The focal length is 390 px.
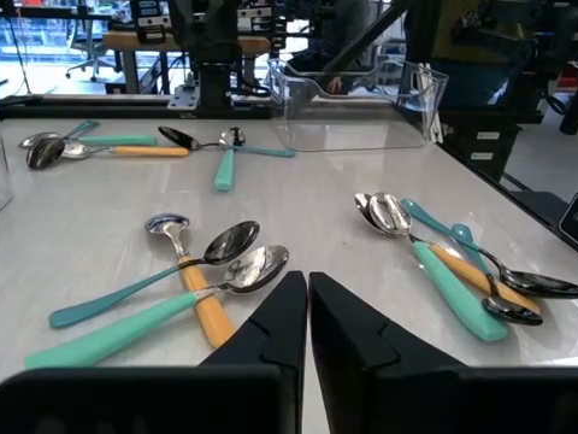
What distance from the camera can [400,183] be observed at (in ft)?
1.685

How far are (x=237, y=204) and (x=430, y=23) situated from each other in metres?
0.578

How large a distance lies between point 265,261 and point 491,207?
295mm

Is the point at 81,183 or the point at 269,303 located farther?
the point at 81,183

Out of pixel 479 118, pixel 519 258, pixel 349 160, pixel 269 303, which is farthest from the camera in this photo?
pixel 479 118

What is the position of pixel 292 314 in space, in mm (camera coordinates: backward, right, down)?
(-78, 1, 19)

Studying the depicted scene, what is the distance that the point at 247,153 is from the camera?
57.4 cm

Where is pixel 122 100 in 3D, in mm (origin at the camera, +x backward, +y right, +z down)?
(-715, -313, -218)

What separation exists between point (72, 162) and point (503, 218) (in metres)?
0.549

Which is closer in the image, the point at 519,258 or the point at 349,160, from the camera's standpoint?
the point at 519,258

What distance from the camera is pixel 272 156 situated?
0.571m

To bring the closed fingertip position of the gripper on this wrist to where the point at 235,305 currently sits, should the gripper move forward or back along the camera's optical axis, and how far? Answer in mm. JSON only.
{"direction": "forward", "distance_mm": 191}

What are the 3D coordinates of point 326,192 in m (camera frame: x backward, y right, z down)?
(-0.483, 0.046, -0.030)

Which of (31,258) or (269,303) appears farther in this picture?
(31,258)

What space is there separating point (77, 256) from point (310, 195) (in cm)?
25.9

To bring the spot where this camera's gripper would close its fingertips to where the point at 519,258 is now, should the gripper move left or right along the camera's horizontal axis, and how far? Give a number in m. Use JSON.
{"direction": "right", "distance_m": 0.214}

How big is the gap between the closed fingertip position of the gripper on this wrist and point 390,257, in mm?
274

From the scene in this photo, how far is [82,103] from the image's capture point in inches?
27.25

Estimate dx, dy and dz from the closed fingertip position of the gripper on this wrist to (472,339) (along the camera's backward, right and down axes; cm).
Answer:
(-17.4, 12.7, 6.8)

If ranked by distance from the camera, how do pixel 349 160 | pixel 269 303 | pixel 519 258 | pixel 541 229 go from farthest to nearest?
pixel 349 160 → pixel 541 229 → pixel 519 258 → pixel 269 303

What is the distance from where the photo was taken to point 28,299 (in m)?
0.292

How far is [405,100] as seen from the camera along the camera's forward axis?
667 millimetres

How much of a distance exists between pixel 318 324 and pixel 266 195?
38.1 centimetres

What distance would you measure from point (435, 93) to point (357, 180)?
0.218 metres

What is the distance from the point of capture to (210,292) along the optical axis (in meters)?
0.298

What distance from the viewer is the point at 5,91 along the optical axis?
27.97 inches

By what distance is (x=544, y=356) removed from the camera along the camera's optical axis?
0.899 feet
